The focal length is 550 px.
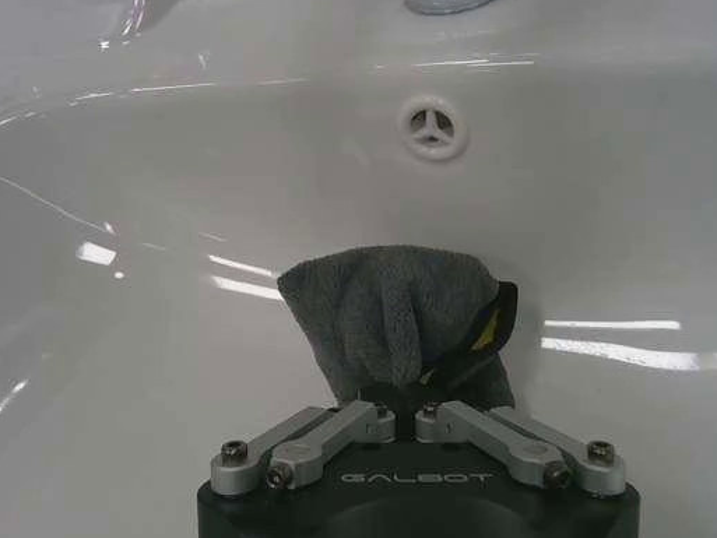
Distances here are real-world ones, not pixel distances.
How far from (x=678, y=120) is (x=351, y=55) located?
12.6 cm

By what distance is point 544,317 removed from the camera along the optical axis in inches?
9.11

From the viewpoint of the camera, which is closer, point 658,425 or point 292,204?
point 658,425

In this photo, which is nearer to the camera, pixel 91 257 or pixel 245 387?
pixel 245 387

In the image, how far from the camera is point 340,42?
0.767 feet

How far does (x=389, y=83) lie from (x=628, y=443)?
0.555 ft

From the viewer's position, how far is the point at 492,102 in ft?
0.658

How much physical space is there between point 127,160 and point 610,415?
261 mm

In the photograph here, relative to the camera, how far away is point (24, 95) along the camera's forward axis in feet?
0.989

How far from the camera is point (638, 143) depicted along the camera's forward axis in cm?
18.7

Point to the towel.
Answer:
(400, 316)

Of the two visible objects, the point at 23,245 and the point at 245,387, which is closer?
the point at 245,387

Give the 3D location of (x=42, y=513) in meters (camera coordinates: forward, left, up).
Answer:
(0.276, 0.160, -0.124)

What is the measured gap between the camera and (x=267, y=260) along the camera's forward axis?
11.38 inches

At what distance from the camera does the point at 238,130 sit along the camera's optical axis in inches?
10.03

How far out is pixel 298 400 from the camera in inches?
10.34

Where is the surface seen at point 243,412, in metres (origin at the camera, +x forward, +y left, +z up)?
(0.269, 0.057, -0.071)

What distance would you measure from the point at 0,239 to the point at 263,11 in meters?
0.197
